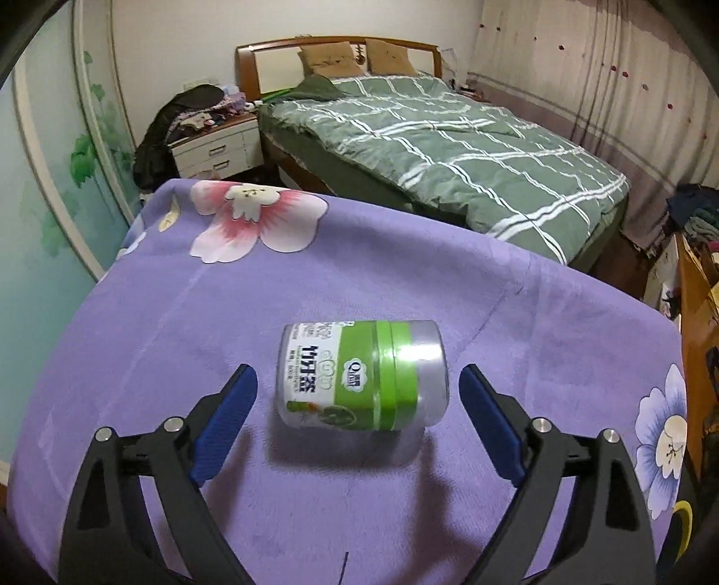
<question>How far into the scene is the spot at (x=203, y=104), counting from the camera (inches)? No need to be exact. Number only.</question>
<answer>46</answer>
<question>Between the spot at (x=479, y=492) and the spot at (x=203, y=104), what's the distance (inches)? No need to be exact. Number only.</question>
<answer>76</answer>
<question>I need the depth offset of the spot at (x=241, y=144) relative to the spot at (x=479, y=492), please. Use inches. No need to be exact. Number only.</question>
<answer>53</answer>
<question>Estimate depth: the spot at (x=530, y=249). Use inches. No need to be exact. Number only.</question>
<answer>18</answer>
<question>Judging by depth only, is the spot at (x=275, y=87) nearer to the viewer than the spot at (x=514, y=253)?</question>
<answer>No.</answer>
